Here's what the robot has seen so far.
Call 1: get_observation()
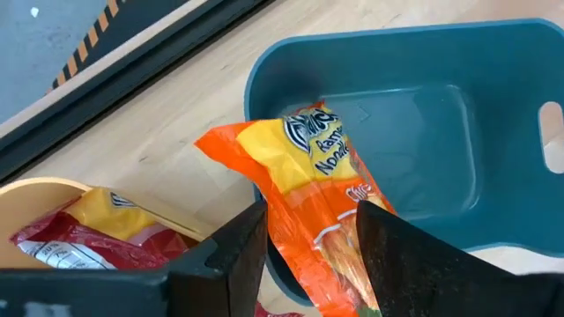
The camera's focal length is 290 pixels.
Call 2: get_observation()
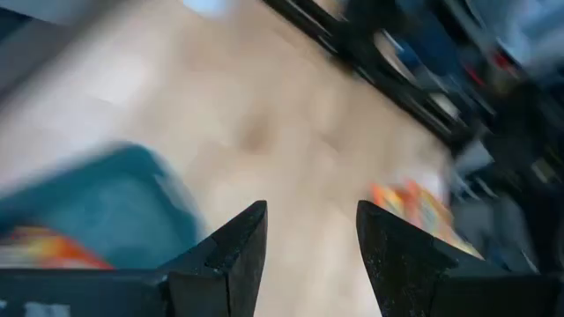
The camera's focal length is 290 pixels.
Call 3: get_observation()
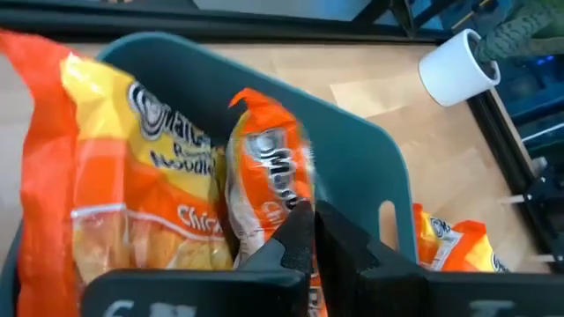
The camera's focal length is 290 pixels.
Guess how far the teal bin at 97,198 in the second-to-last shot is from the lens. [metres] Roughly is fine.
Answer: 0.33
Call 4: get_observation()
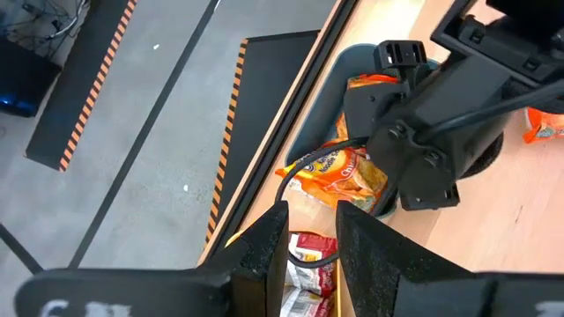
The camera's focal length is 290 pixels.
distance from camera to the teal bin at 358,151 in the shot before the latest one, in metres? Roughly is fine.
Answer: 0.23
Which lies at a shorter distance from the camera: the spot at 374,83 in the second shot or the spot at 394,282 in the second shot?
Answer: spot at 394,282 in the second shot
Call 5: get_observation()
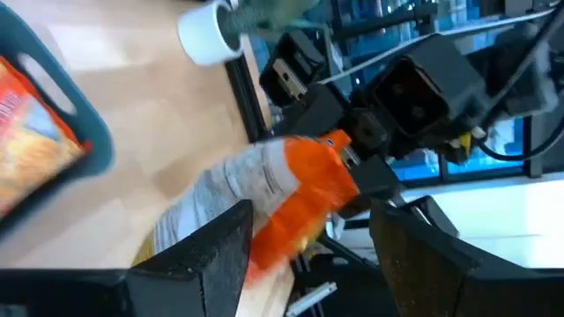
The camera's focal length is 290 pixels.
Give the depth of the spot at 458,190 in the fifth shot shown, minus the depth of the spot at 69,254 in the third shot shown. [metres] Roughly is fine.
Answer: 3.36
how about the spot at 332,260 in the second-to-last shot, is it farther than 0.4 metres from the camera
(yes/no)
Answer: no
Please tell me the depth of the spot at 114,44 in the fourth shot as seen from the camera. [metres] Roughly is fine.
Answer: 2.09
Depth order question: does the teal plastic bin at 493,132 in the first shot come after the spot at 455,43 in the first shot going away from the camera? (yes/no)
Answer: yes
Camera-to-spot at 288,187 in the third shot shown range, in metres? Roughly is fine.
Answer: 0.11
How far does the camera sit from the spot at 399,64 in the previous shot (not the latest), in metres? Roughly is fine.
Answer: 0.29
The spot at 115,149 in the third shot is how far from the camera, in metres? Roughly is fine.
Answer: 0.09
